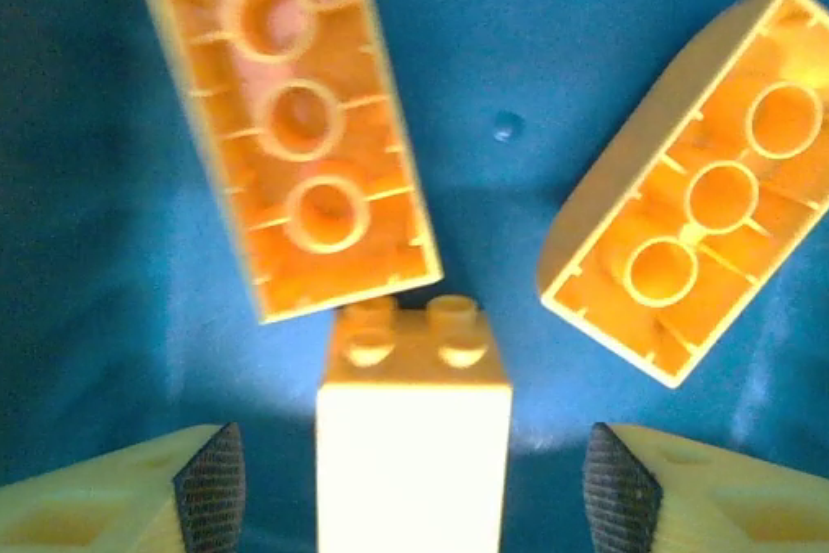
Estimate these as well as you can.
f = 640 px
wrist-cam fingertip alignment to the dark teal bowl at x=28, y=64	53 millimeters to the left, 53 millimeters up
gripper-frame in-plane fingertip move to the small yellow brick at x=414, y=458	0 millimeters to the right, 13 millimeters down
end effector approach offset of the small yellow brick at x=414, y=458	11 millimeters
